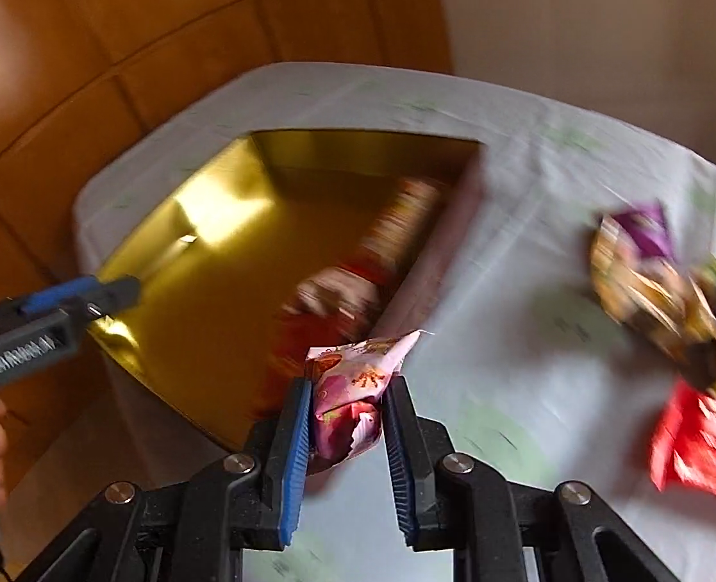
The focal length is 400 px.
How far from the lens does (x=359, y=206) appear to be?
344mm

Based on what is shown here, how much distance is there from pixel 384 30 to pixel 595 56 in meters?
0.690

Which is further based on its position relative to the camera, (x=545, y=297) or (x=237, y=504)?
(x=545, y=297)

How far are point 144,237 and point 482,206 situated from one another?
312 mm

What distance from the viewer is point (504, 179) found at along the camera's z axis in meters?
0.319

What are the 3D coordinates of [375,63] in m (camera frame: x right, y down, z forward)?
(0.059, -0.718, 1.097)

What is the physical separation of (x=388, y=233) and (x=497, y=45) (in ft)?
4.324

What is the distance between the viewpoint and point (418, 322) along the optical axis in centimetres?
23.1

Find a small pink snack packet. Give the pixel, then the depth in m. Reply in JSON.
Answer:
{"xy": [352, 389], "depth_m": 0.110}

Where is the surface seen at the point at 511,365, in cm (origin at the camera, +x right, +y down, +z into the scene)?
(9.0, 4.4, 21.7)

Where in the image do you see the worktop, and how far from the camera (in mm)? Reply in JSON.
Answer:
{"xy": [534, 347], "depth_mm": 220}

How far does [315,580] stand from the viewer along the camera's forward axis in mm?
163

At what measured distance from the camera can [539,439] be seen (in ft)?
0.610

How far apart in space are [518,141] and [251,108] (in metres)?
0.442

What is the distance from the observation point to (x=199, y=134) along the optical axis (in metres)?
0.582

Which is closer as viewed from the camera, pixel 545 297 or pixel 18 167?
pixel 545 297

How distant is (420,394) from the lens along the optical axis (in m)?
0.221

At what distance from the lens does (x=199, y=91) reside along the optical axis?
2.540 feet

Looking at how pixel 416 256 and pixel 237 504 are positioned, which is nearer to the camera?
pixel 237 504
